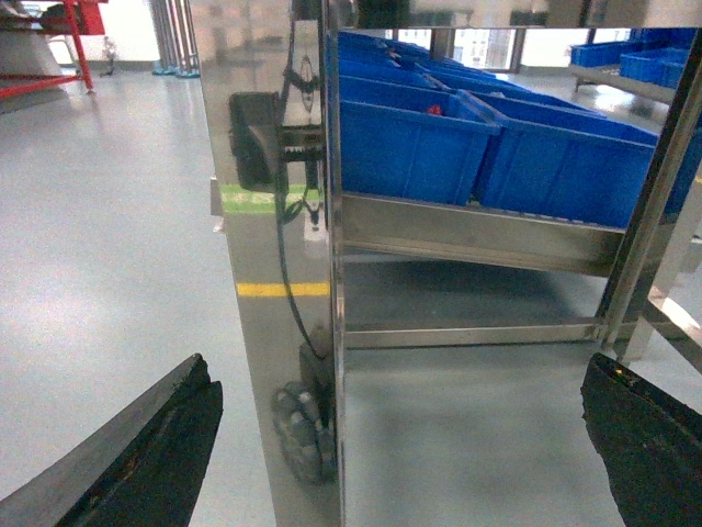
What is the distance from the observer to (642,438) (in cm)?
8.2

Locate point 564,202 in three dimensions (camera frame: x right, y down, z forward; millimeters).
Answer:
(411, -142, 882)

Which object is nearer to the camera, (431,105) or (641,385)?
(641,385)

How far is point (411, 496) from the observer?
0.66 m

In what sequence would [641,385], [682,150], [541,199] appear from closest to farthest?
[641,385] < [682,150] < [541,199]

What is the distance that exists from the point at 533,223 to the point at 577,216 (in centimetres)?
14.4

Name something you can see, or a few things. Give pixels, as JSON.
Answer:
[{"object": "mirrored upright post", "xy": [273, 220]}]

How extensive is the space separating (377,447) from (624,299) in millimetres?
545

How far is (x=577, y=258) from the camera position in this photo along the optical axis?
34.63 inches

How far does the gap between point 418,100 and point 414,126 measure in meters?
0.34

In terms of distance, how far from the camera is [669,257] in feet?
2.44

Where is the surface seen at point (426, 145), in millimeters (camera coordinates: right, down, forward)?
(119, -229, 791)

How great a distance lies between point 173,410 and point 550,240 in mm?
877

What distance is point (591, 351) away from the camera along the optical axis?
949 mm

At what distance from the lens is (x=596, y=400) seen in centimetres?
9.6

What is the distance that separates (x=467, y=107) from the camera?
923 mm

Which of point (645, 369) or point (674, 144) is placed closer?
point (674, 144)

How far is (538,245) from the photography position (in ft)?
2.81
